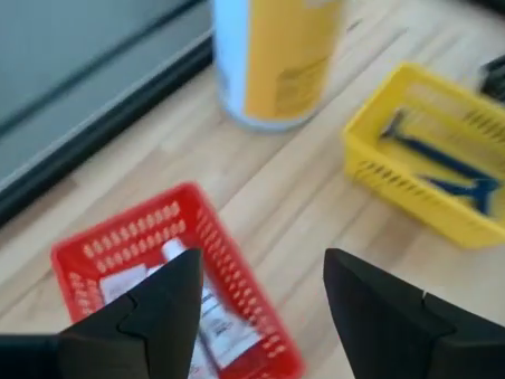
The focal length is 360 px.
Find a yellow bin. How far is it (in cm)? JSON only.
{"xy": [457, 121], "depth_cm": 32.8}
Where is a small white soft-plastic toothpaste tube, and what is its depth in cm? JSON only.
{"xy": [231, 335], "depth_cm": 25.4}
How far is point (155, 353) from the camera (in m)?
0.065
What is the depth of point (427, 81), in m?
0.322
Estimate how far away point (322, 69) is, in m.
0.310
